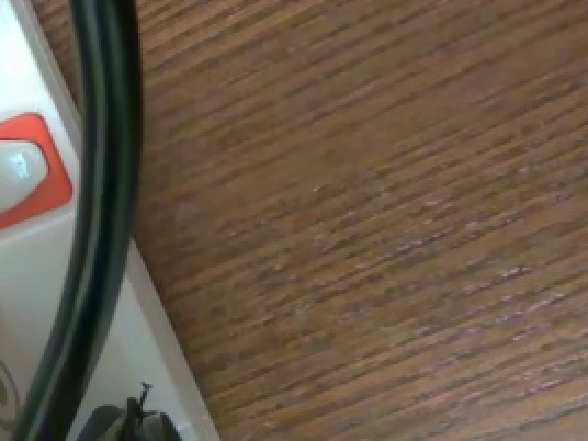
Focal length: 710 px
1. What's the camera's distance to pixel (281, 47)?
About 13.5 centimeters
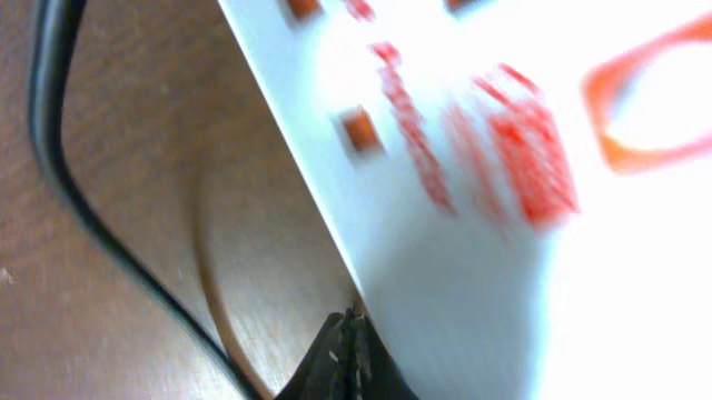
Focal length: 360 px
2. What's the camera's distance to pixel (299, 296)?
About 11.5 centimeters
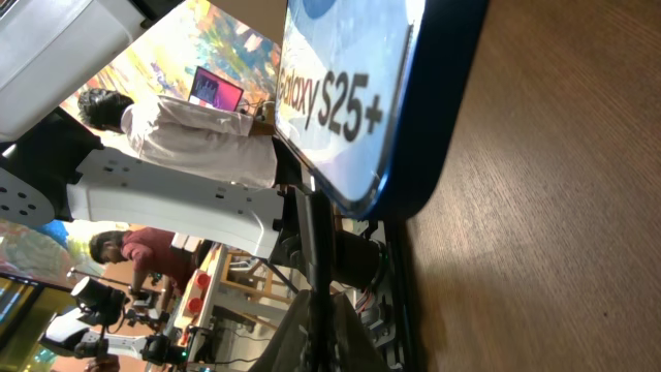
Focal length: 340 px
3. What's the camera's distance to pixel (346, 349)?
About 6.1 centimeters
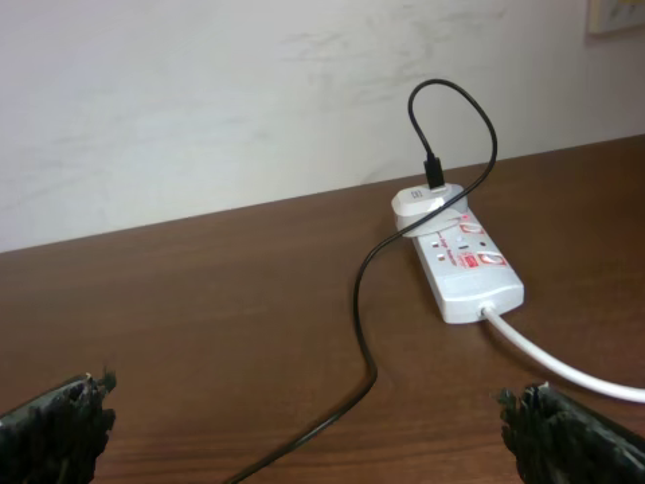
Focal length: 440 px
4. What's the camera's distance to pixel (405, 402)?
About 30.0 centimeters
